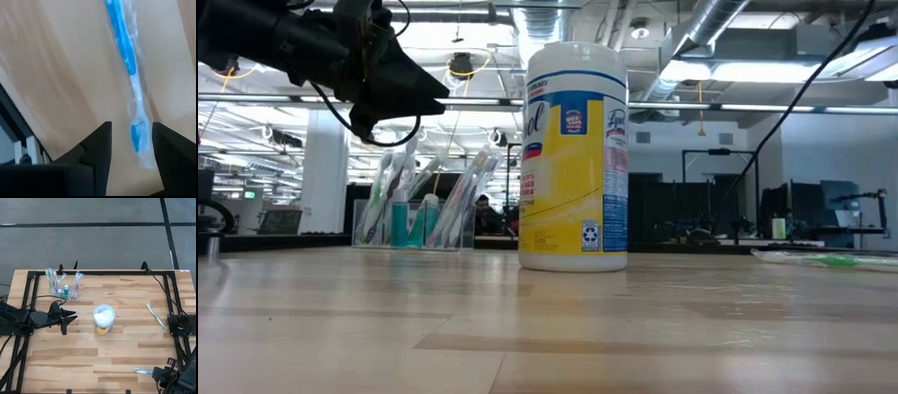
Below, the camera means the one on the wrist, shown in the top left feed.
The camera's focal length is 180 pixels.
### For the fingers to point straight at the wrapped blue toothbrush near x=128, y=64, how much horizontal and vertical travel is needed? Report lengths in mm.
left: 1 mm, then up: 33 mm

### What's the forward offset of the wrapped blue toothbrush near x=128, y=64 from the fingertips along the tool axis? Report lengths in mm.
37 mm

